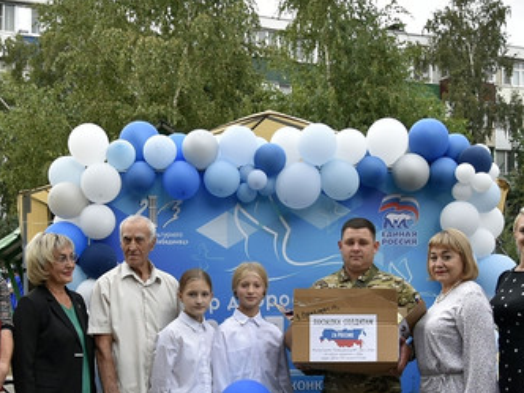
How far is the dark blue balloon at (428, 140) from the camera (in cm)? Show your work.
Edge pixels: (429, 118), (429, 161)
Real size ~ 26.7 cm
Apparent size = 161 - 118 = 43 px
Focal length ~ 990 px
Distance = focal length * real size / apparent size = 990 * 26.7 / 43 = 614.7 cm
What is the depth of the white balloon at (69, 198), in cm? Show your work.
Edge pixels: (47, 201), (87, 201)
Real size ~ 24.0 cm
Apparent size = 87 - 47 = 40 px
Distance = focal length * real size / apparent size = 990 * 24.0 / 40 = 594.0 cm
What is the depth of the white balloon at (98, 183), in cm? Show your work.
Edge pixels: (79, 183), (122, 183)
Real size ~ 24.9 cm
Apparent size = 122 - 79 = 43 px
Distance = focal length * real size / apparent size = 990 * 24.9 / 43 = 573.3 cm
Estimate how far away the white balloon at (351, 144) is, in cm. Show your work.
Edge pixels: (351, 128), (351, 165)
Real size ~ 22.8 cm
Apparent size = 165 - 128 = 37 px
Distance = focal length * real size / apparent size = 990 * 22.8 / 37 = 610.1 cm
